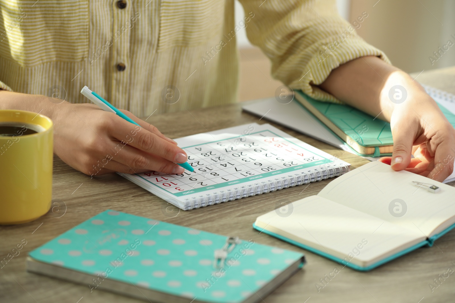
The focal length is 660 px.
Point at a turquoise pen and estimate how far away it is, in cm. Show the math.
Location: (117, 112)
Edge pixels: (82, 88), (193, 170)
Size in the image = sqrt((193 - 82)^2 + (170 - 88)^2) = 138 px
Physical size ≈ 13.1 cm
Distance = focal length * physical size / size in the image = 660 * 13.1 / 138 = 62.7 cm
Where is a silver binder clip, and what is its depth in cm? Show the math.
Location: (225, 252)
Edge pixels: (213, 266), (235, 236)
Size in the image = sqrt((235 - 213)^2 + (266 - 236)^2) = 37 px
Physical size ≈ 2.8 cm
Distance = focal length * physical size / size in the image = 660 * 2.8 / 37 = 49.9 cm
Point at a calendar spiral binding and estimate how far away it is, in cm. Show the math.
Location: (266, 186)
Edge pixels: (185, 205), (347, 166)
Size in the image = sqrt((347 - 185)^2 + (205 - 166)^2) = 167 px
Physical size ≈ 15.3 cm
Distance = focal length * physical size / size in the image = 660 * 15.3 / 167 = 60.5 cm
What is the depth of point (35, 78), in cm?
80.1
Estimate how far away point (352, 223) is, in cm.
53.7
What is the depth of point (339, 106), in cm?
80.9
